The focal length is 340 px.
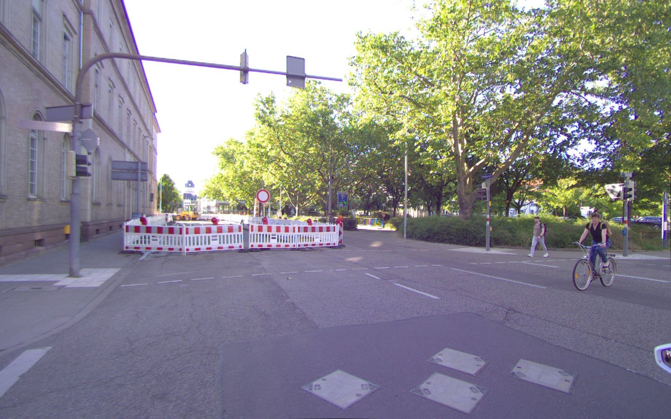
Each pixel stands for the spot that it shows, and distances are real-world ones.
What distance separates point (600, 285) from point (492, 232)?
33.8 feet

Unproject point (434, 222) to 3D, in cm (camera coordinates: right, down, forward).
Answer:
(572, 62, 2038)

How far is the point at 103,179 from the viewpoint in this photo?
19.3 meters

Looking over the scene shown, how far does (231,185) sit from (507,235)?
54389 mm

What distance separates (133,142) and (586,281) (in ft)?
109

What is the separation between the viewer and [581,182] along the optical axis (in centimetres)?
2370

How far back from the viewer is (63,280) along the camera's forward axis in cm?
785

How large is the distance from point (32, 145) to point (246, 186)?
6166 cm

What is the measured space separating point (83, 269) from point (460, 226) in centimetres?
1633

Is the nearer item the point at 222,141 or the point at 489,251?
the point at 489,251

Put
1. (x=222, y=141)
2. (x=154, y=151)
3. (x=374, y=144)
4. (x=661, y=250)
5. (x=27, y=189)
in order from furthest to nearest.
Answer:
(x=222, y=141), (x=154, y=151), (x=374, y=144), (x=661, y=250), (x=27, y=189)

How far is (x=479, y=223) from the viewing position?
61.0 feet

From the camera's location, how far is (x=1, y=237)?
9221 millimetres

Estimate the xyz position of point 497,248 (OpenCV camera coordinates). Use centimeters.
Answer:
(764, 170, 1655)

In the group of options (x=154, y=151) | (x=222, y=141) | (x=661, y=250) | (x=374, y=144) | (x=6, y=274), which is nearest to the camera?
(x=6, y=274)

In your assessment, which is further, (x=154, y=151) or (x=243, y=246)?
(x=154, y=151)

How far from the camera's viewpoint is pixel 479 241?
58.7 feet

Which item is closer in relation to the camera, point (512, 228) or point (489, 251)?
point (489, 251)

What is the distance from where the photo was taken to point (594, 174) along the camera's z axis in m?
22.4

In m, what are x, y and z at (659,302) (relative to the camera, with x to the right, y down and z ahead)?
(5.80, 1.57, 6.21)

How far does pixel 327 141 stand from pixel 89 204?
18423mm

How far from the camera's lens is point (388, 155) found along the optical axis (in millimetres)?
32048

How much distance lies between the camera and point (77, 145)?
8.35 metres
